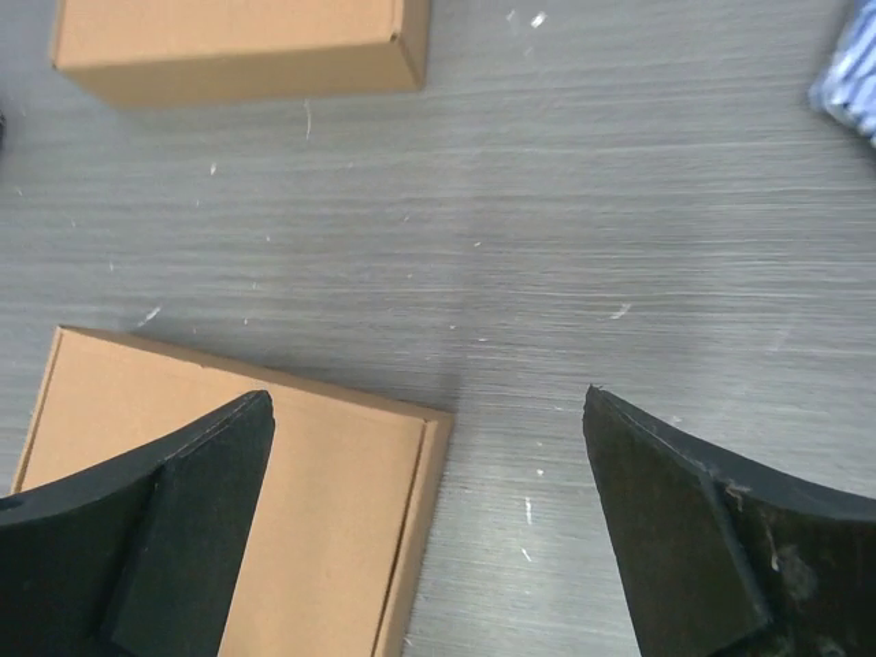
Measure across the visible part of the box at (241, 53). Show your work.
Real span ≈ 26.8 cm
Edges: (52, 53), (424, 53)
Span in the image = 424 − 52 = 372 px
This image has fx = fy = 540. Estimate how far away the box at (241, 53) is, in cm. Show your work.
Distance = focal length × real span ÷ span in the image = 540 × 26.8 ÷ 372 = 38.9 cm
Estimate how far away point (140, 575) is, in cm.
8.0
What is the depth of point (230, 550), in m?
0.12
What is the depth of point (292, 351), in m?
0.38
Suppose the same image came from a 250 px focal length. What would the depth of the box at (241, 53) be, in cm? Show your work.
Distance = focal length × real span ÷ span in the image = 250 × 26.8 ÷ 372 = 18.0 cm
